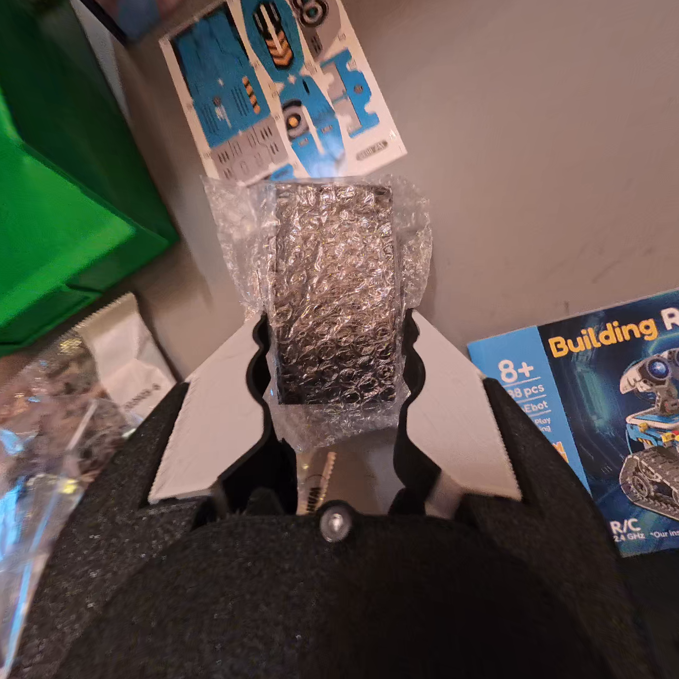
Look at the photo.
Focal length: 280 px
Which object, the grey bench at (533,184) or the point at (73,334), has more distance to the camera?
point at (73,334)

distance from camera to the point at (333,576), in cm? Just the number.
4.5

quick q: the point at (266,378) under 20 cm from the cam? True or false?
true

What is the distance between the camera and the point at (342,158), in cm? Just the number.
18.9

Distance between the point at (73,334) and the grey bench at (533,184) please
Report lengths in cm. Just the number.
32.7

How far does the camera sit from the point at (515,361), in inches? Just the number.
6.4

